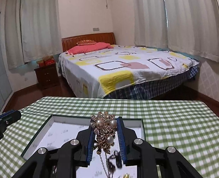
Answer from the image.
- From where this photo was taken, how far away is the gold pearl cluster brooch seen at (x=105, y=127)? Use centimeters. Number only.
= 11.0
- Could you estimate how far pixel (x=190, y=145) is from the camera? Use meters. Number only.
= 0.225
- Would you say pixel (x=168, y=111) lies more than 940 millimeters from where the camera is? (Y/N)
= N
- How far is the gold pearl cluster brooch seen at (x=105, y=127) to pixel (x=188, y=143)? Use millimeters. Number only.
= 295
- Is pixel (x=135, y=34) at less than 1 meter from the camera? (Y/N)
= N
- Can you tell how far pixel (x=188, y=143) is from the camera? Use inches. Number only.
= 9.1
